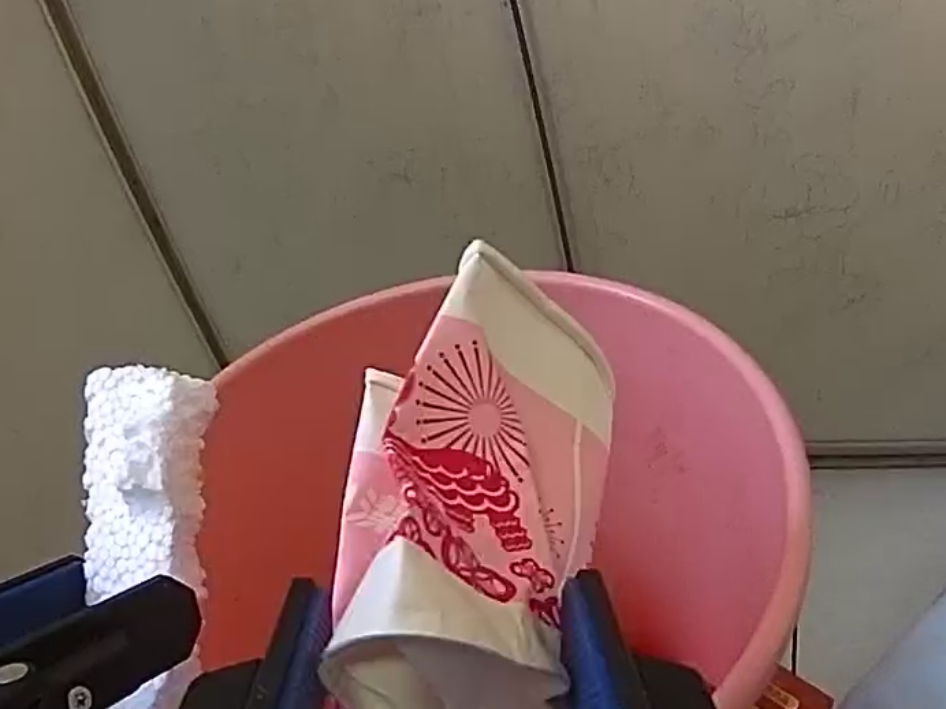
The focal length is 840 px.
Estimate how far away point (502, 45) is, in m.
0.56
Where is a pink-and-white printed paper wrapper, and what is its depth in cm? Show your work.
Pixel: (481, 451)
Edges: (345, 505), (594, 534)
Size in pixels = √((594 − 345)² + (534 − 505)²) = 251 px
Physical size ≈ 4.0 cm
Depth = focal length × physical size / size in pixels = 840 × 4.0 / 251 = 13.4 cm
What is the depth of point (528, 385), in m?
0.14
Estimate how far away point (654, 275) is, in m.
0.66
